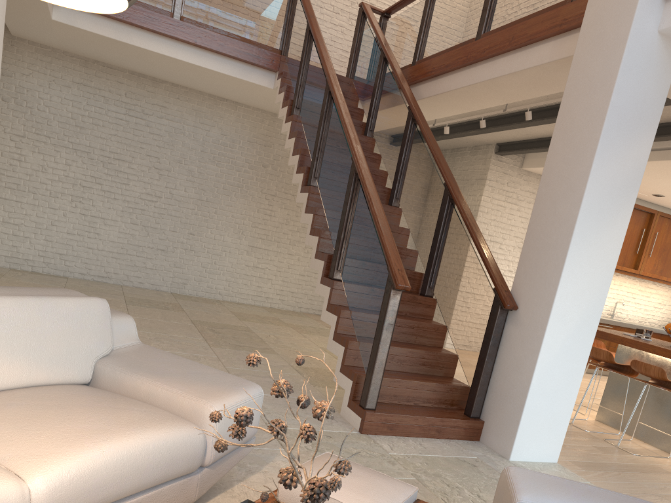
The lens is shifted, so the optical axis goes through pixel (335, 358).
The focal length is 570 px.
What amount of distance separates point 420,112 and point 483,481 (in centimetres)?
377

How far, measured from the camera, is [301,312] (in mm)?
9375

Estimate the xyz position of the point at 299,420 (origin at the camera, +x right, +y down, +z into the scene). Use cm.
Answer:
(-8, 14, 129)

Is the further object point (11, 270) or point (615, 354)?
point (11, 270)

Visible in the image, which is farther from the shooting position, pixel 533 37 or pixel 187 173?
pixel 187 173

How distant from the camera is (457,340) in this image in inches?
181

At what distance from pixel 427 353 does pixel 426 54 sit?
3640mm

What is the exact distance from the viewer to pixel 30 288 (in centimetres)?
257

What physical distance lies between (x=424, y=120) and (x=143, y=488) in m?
4.64

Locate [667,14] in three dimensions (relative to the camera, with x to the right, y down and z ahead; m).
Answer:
(2.01, -2.08, 3.46)

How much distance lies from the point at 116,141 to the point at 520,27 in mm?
5450

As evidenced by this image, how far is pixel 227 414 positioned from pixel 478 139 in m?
7.12

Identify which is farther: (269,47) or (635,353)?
(269,47)

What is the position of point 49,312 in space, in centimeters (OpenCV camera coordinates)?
(-120, -19, 239)

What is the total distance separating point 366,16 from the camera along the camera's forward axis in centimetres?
686

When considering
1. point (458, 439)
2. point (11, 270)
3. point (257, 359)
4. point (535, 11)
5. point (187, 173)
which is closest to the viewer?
point (257, 359)

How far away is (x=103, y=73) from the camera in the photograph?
7.48 metres

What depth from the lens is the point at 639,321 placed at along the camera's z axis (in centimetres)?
1014

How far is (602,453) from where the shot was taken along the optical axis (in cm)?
467

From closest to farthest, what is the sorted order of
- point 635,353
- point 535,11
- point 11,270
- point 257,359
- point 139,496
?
point 257,359, point 139,496, point 535,11, point 635,353, point 11,270

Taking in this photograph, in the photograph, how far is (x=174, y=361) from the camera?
108 inches

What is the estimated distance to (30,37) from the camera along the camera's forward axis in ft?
22.8

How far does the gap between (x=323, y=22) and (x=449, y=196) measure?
509 cm
